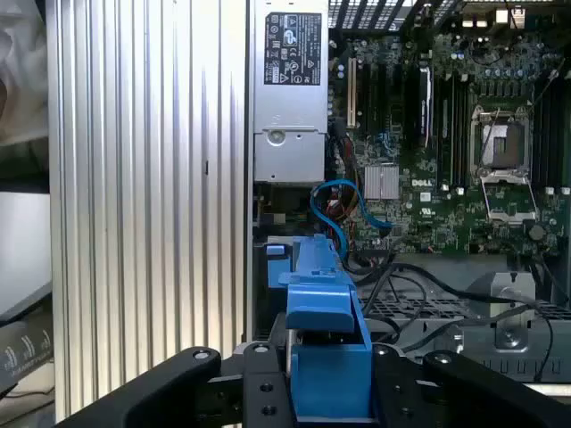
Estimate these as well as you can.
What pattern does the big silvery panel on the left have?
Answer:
It has straight ridges running up and down the picture.
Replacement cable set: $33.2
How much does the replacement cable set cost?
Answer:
$33.2
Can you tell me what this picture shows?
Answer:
A black gripper is holding a blue part over an open computer case with a circuit board, a metal power supply and loose cables, next to a ridged metal panel.
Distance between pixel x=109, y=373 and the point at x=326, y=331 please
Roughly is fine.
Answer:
490 mm
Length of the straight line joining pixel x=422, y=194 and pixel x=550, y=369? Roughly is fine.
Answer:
240 mm
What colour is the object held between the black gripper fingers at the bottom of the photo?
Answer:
Blue
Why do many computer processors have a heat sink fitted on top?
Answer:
A heat sink draws heat away from the processor so it doesn't overheat.
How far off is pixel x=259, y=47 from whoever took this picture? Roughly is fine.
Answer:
312 mm
